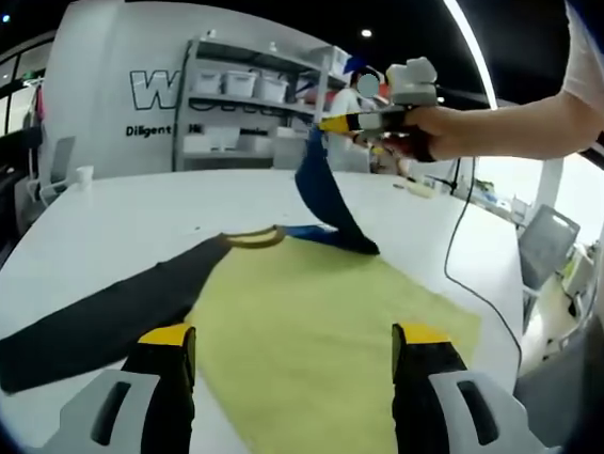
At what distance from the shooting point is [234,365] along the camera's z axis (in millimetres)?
182

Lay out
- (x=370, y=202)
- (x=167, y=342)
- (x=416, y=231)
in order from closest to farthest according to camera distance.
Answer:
(x=167, y=342) < (x=416, y=231) < (x=370, y=202)

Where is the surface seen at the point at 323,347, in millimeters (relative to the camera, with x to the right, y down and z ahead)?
(25, 131, 222)

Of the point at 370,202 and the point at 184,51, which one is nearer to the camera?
the point at 370,202

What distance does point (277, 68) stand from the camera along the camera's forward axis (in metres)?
2.38

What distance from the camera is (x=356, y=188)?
3.446 feet

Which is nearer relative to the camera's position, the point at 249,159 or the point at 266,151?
the point at 266,151

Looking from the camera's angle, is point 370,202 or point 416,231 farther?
point 370,202

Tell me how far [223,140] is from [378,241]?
83.34 inches

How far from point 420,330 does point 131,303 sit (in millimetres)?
297

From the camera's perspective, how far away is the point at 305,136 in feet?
8.17

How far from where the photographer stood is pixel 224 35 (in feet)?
6.02

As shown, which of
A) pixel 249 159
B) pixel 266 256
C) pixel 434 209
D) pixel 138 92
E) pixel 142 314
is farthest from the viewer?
pixel 249 159

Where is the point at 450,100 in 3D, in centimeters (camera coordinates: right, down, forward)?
(368.8, -306.3, 403.7)

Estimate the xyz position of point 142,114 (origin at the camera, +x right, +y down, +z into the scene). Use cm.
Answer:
(-167.9, -118.8, 174.2)

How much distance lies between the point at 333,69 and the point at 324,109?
56.6cm

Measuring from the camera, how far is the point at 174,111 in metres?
1.96

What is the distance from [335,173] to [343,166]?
0.25 metres

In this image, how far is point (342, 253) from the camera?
0.42m

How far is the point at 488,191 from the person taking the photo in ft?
8.97

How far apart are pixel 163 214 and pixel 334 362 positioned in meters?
0.47

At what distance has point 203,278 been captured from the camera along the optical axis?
0.29m

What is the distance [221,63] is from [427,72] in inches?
104.41
